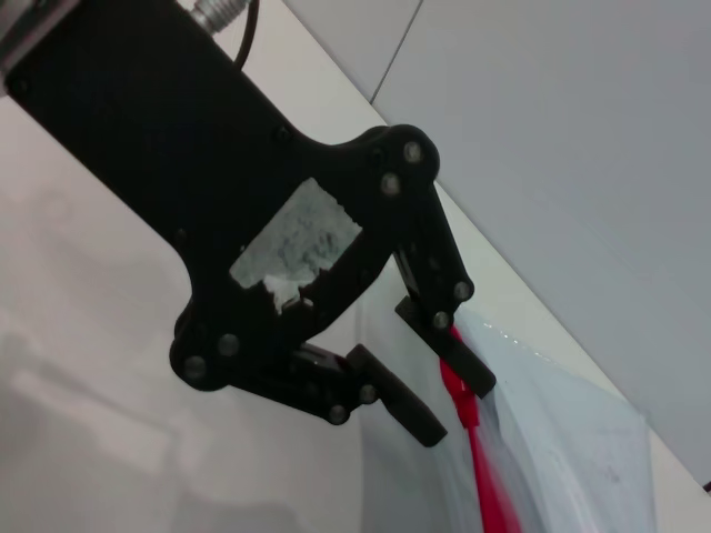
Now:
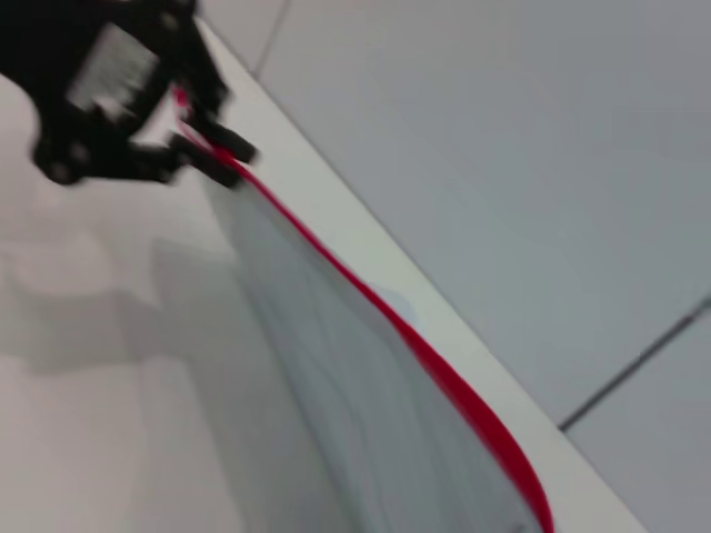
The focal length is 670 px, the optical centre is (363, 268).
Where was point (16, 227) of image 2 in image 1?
[168, 254]
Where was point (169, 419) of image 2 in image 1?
[315, 456]
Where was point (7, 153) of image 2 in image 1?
hidden
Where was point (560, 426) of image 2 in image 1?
[705, 484]
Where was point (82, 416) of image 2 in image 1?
[235, 450]
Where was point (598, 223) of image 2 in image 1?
out of view
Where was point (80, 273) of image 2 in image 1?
hidden
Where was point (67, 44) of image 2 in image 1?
moved
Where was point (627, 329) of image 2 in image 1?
out of view
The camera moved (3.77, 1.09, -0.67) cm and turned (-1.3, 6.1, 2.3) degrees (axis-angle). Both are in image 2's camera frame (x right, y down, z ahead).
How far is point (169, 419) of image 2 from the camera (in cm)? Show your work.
Same point in image 1: (315, 456)
Lens distortion: small
With the camera's turn undone = (315, 456) rotated by (1.3, -6.1, -2.3) degrees = (250, 445)
Shift in x = 250 − 169 = 81 px
Pixels from centre = 250 − 363 = -113 px
Depth = (focal length × move right − pixels from centre × move ahead) ÷ shift = (670 × 3.77 − (-113) × (-0.67)) ÷ 81 = (2525.9 − 75.71) ÷ 81 = 2450.19 ÷ 81 = 30.2 cm
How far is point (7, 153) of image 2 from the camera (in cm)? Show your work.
Same point in image 1: hidden, so can't triangulate
Depth by eye ≈ 38.2 cm
